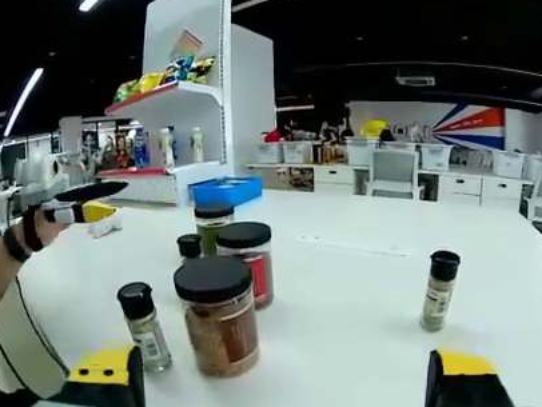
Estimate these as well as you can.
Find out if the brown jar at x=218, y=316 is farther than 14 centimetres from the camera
yes
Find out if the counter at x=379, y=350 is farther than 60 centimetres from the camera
no
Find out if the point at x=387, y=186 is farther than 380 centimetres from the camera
no
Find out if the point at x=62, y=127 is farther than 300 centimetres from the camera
yes
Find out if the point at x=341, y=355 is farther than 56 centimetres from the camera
no
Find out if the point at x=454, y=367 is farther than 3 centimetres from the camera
yes
